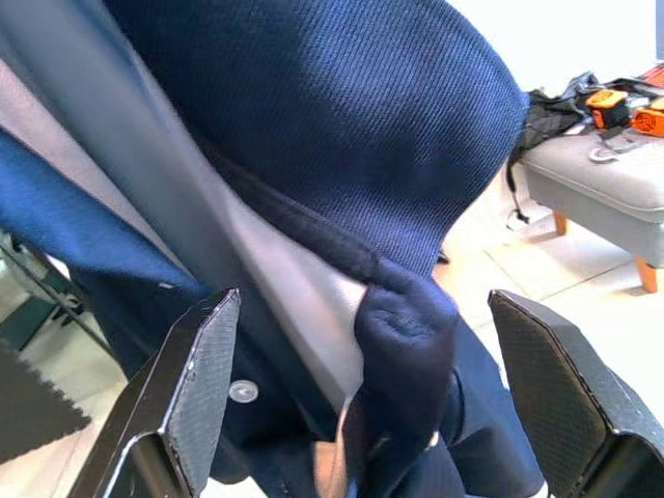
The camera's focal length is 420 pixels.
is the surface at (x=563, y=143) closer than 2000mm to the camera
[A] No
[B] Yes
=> [B]
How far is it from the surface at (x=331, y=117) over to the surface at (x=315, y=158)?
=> 10mm
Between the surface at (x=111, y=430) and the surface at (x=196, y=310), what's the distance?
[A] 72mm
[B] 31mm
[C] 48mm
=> [B]
